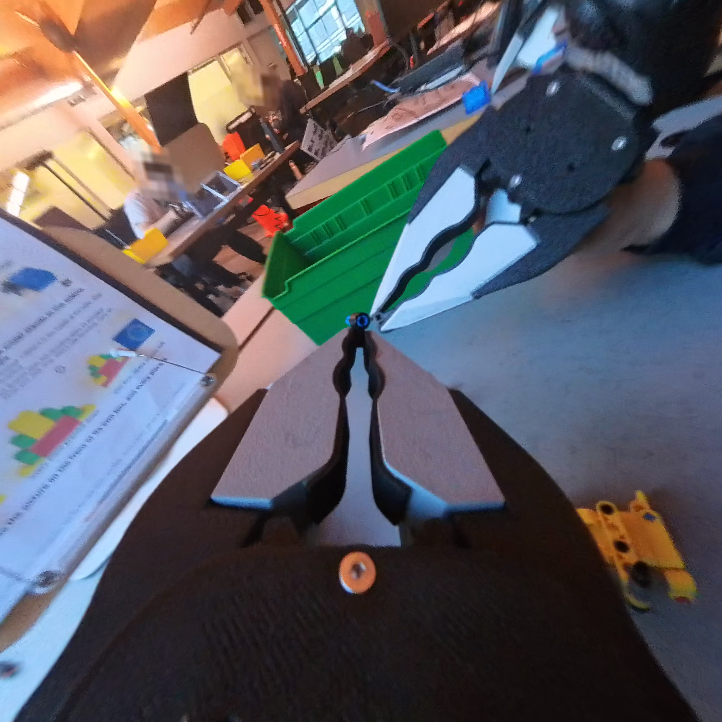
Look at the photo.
The small blue pin at [359, 320] vs the green bin at [343, 254]: is the first one nearer the camera? (Y/N)
Y.

How far does the camera sit from the grey table at [566, 371]?
22.6 cm.

Quick one: the spot at pixel [705, 228] nearer the lens than the spot at pixel [83, 314]? (Y/N)
Y.

What depth would a depth sensor at the camera report for the spot at pixel [619, 152]?
14.1 cm.

Based on this photo, what's the distance between the grey table at [566, 371] and the spot at pixel [705, 228]?
12.8 cm.

In terms of distance from the camera, by what margin does the spot at pixel [251, 232] exceed the spot at pixel [419, 439]?
400.0 cm.

The spot at pixel [665, 401] — depth?
18.5 cm.

